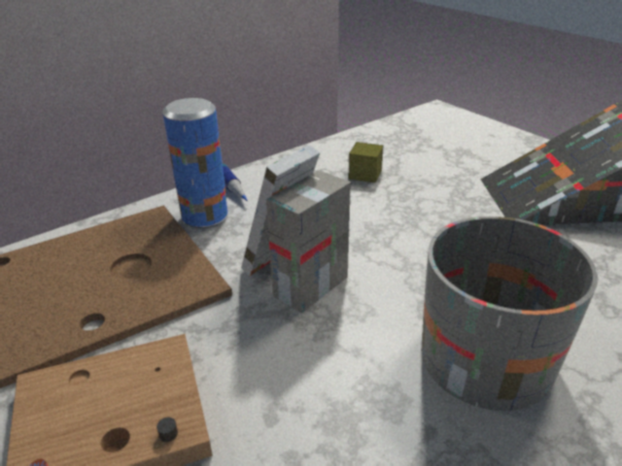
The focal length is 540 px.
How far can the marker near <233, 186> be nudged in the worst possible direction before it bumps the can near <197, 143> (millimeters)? 22 millimeters
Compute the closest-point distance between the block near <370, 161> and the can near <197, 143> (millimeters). 164 millimeters
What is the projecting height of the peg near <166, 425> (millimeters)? 10 millimeters
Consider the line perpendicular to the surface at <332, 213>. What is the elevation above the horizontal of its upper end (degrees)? 0°
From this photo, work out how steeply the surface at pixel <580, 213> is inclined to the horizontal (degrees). 90°
